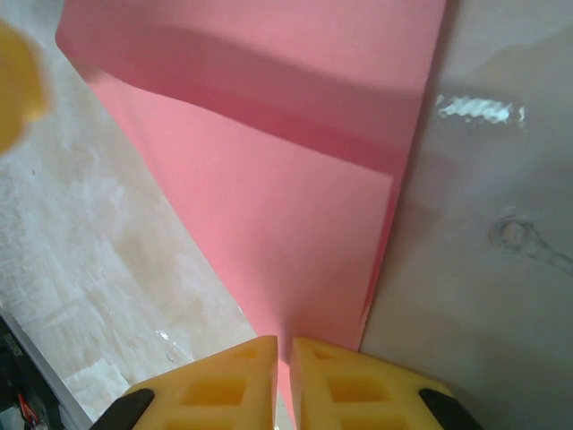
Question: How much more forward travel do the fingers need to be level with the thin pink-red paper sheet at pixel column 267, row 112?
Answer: Around 11mm to go.

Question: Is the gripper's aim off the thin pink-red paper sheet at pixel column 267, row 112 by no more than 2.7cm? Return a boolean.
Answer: false

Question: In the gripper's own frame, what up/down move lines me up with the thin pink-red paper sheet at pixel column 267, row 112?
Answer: Shift 60mm up.

